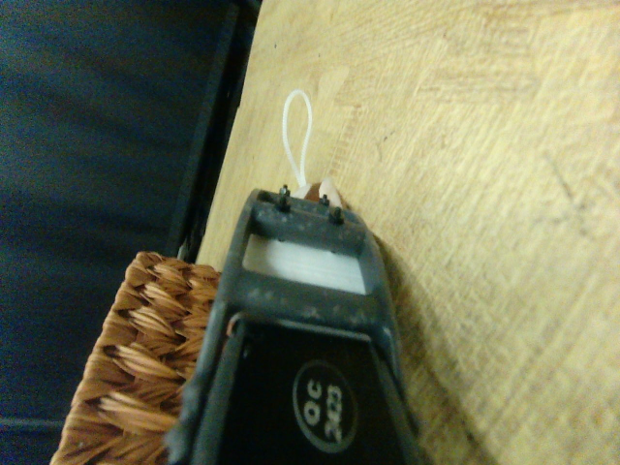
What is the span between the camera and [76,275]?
0.459 m

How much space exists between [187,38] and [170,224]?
0.287m

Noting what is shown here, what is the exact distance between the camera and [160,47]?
0.451 meters

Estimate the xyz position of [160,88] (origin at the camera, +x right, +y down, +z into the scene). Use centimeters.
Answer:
(-18.6, -18.9, 45.9)

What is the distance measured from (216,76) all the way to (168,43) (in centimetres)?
7.8

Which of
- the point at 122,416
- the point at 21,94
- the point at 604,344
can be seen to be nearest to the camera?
the point at 604,344

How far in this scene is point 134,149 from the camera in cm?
46.0

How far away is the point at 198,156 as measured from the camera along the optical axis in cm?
48.6

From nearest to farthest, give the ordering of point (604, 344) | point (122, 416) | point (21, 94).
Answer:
point (604, 344)
point (122, 416)
point (21, 94)

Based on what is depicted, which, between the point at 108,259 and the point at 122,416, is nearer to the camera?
the point at 122,416

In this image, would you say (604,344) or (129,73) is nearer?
(604,344)

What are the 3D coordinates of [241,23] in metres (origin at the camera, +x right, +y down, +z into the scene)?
(-0.068, -0.303, 0.483)

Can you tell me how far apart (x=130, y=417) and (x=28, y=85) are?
1.523 ft

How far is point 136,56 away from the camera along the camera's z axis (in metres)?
0.442

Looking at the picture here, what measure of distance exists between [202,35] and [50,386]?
577 millimetres

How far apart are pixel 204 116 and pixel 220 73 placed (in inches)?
2.86

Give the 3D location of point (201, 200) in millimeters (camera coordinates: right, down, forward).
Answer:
(-141, -23, 507)

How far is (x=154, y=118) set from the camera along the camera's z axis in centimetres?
46.2

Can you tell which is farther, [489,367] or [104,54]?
[104,54]

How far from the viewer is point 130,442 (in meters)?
0.116

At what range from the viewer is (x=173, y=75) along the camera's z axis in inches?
18.20

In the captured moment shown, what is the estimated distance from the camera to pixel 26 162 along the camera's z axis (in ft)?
1.366

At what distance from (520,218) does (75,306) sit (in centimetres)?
55.7
